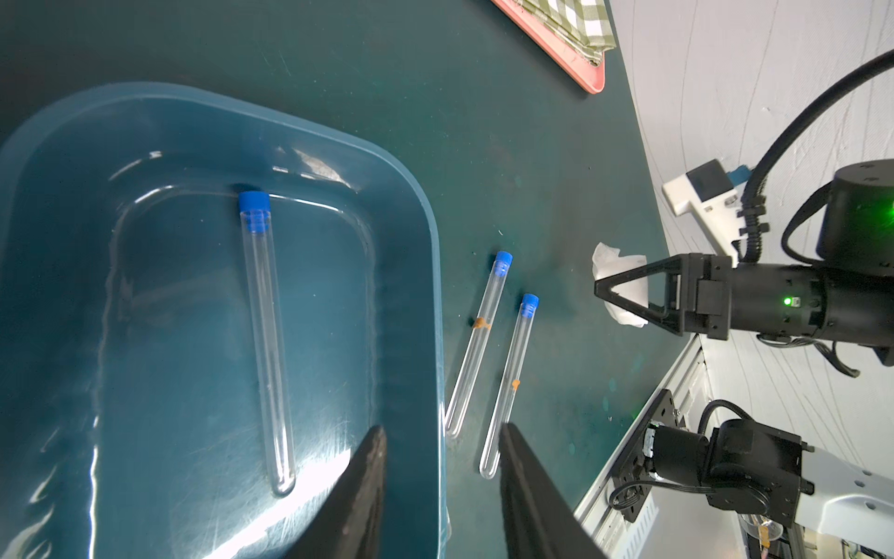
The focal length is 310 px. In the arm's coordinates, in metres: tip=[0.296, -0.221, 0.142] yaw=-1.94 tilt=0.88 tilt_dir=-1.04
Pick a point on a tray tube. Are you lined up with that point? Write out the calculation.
Tray tube: pixel (267, 338)
Where the gripper would land, going straight down: (319, 387)
Gap right in the picture ≈ -0.031 m
Gap up in the picture ≈ 0.029 m
Picture right, in the arm's axes = (cos(yaw), sin(yaw)) = (cos(-1.94), sin(-1.94)) = (-0.361, -0.933)
Picture up, in the arm's axes = (-sin(yaw), cos(yaw)) = (0.933, -0.361)
Move = gap right × picture right + gap up × picture up = -0.031 × (-0.361, -0.933) + 0.029 × (0.933, -0.361) = (0.038, 0.018) m
New position = tip + move = (0.296, -0.221) + (0.038, 0.018) = (0.334, -0.203) m
Length of the move = √(0.038² + 0.018²) = 0.042 m
Lined up (within 0.02 m)? 0.042 ≥ 0.02, so no
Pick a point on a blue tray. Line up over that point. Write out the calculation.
Blue tray: pixel (433, 289)
Where the gripper would land, going straight down: (319, 387)
Gap right in the picture ≈ 0.041 m
Gap up in the picture ≈ 0.055 m
Picture right, in the arm's axes = (cos(yaw), sin(yaw)) = (cos(-1.94), sin(-1.94)) = (-0.361, -0.933)
Picture up, in the arm's axes = (-sin(yaw), cos(yaw)) = (0.933, -0.361)
Move = gap right × picture right + gap up × picture up = 0.041 × (-0.361, -0.933) + 0.055 × (0.933, -0.361) = (0.037, -0.058) m
New position = tip + move = (0.296, -0.221) + (0.037, -0.058) = (0.333, -0.279) m
Length of the move = √(0.037² + (-0.058)²) = 0.069 m
Lined up before the move (within 0.02 m)? 0.069 ≥ 0.02, so no
